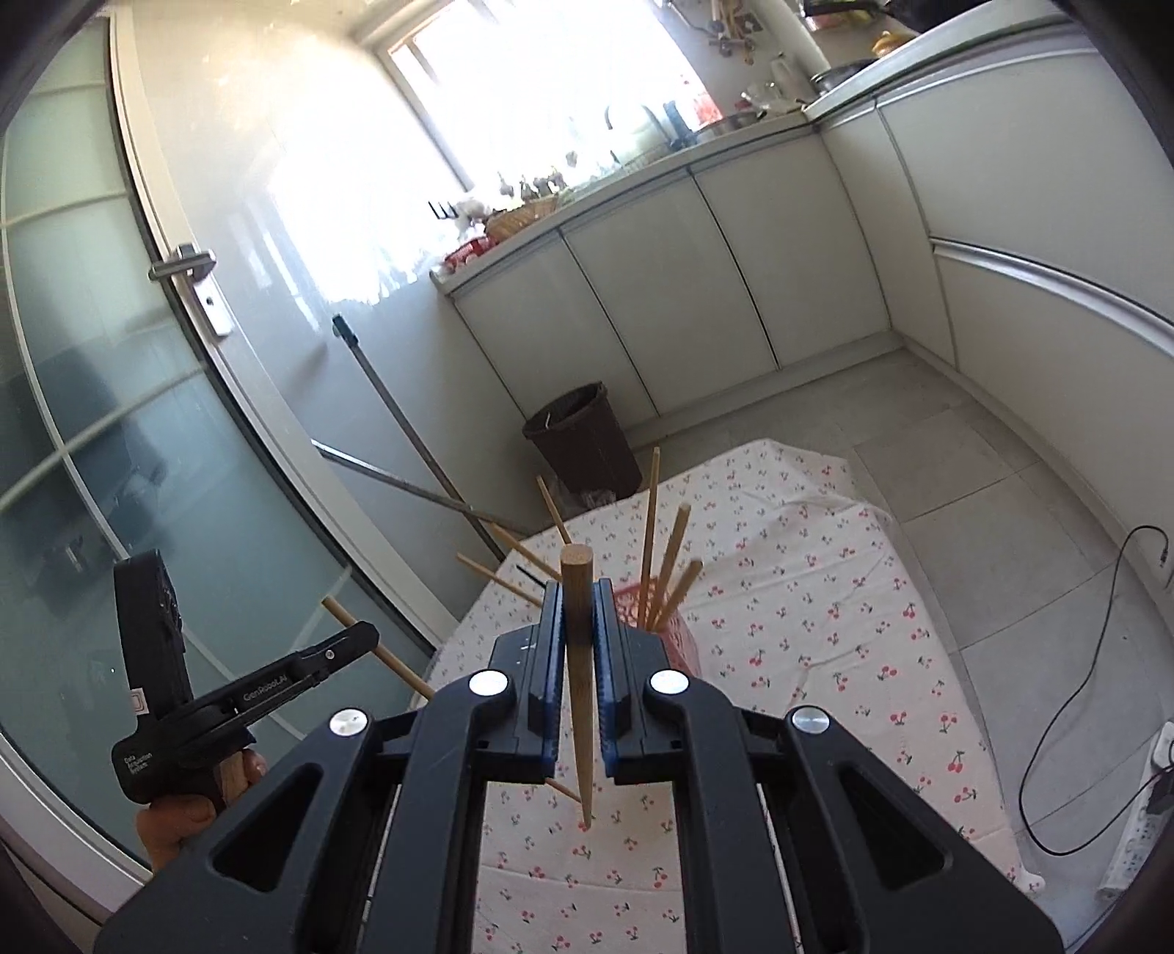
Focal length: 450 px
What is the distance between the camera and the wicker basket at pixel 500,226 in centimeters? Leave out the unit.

123.8

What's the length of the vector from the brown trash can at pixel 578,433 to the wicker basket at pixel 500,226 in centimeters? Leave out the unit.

72.6

